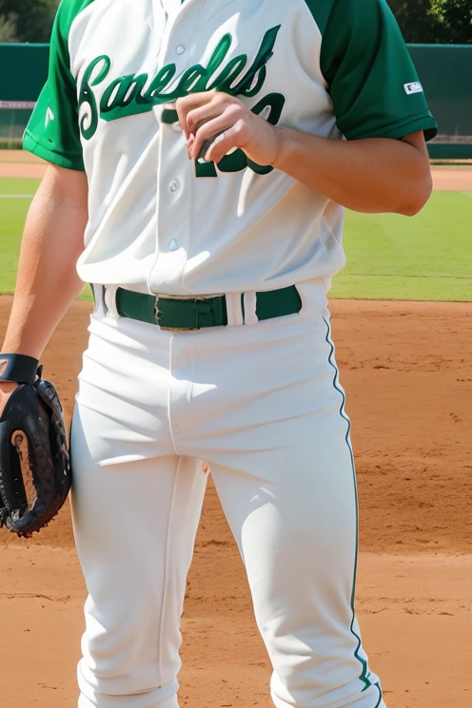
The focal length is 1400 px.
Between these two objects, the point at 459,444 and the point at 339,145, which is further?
the point at 459,444

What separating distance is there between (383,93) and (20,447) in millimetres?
859

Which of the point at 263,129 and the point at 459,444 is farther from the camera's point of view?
the point at 459,444

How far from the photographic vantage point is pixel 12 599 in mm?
4336

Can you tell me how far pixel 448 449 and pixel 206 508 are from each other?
1.44m

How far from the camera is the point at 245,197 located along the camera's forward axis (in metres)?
2.19

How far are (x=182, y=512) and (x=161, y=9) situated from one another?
83 centimetres

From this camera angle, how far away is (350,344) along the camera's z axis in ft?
28.2

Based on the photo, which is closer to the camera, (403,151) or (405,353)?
(403,151)

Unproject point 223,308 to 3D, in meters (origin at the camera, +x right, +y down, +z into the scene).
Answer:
(-0.02, -0.07, 2.19)

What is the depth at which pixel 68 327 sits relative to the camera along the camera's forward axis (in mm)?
9289

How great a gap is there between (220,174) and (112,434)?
0.46 metres

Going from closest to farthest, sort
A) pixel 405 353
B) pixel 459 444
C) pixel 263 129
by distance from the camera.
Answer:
pixel 263 129, pixel 459 444, pixel 405 353

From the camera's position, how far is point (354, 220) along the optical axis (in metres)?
16.3

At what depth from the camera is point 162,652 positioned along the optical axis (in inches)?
92.3

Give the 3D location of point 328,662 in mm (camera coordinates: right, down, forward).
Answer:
(146, 486, 2183)

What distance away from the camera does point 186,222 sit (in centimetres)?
222

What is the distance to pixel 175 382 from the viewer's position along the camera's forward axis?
2199 mm

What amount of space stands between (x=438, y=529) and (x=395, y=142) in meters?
3.16

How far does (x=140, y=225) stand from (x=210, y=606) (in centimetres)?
228

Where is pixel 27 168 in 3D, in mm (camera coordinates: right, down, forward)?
(-3795, -3366, 25423)

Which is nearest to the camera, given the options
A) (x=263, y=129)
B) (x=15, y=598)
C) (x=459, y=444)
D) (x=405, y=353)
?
(x=263, y=129)

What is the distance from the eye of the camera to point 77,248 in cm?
251
